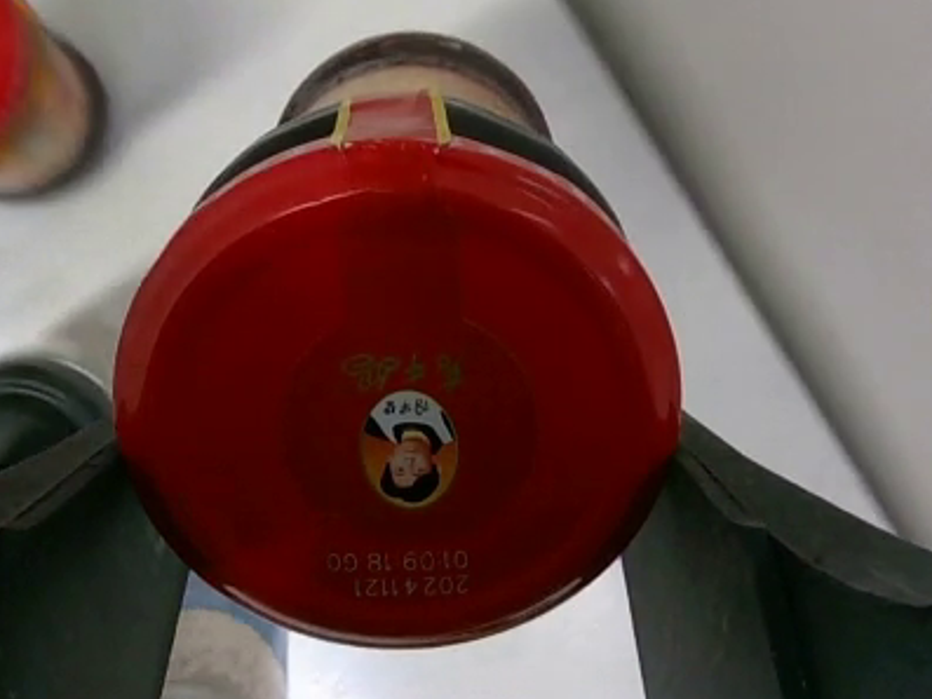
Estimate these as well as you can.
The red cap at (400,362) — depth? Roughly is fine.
4 inches
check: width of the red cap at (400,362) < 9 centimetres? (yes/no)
Yes
